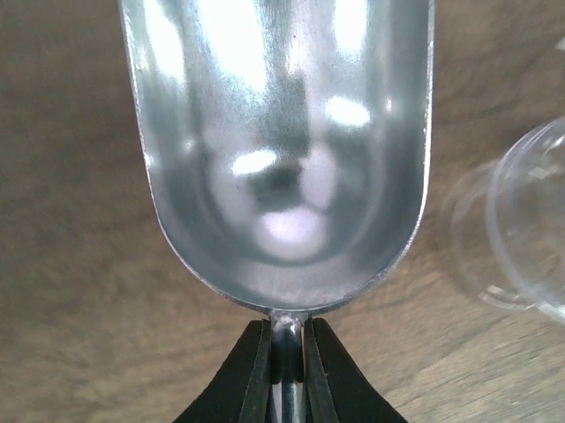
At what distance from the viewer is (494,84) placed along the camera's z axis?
196 millimetres

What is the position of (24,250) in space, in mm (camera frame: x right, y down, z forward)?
(-137, 19, 179)

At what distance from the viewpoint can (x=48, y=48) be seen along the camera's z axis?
0.649 feet

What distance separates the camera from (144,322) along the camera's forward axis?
0.17 metres

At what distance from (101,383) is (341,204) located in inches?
5.82

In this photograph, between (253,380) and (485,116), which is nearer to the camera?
(253,380)

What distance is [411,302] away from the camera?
0.18 metres

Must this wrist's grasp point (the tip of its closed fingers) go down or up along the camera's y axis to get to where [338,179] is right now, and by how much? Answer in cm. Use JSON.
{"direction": "up", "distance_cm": 4.7}

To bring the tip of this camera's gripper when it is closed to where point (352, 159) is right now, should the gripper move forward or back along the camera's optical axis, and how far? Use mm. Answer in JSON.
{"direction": "forward", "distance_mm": 28}

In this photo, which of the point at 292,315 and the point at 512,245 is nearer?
the point at 292,315

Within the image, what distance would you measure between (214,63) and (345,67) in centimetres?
4.4

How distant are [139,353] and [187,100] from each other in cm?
12.7

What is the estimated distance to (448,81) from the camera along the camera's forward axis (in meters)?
0.20

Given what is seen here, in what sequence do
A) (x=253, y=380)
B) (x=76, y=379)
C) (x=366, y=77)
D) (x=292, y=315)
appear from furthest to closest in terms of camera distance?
(x=76, y=379) → (x=366, y=77) → (x=292, y=315) → (x=253, y=380)

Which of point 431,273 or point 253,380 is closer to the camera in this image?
point 253,380

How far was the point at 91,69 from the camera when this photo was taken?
0.642 ft

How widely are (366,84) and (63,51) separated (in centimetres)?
18.3

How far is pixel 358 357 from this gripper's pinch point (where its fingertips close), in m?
0.09

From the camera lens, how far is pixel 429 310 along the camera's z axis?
17.6 centimetres

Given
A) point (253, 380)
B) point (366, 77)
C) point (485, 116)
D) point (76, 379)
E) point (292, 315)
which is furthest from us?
point (485, 116)

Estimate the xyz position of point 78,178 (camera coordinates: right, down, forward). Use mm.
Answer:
(-112, -20, 185)

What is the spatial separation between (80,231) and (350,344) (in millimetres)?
151

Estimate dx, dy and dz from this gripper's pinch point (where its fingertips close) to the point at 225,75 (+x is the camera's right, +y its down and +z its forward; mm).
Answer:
(-21, -82, 22)

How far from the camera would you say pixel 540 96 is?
195 mm

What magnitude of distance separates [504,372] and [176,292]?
170 mm

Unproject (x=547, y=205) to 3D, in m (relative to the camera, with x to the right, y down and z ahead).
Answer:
(0.141, -0.005, 0.184)

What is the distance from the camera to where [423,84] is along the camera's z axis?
0.369 feet
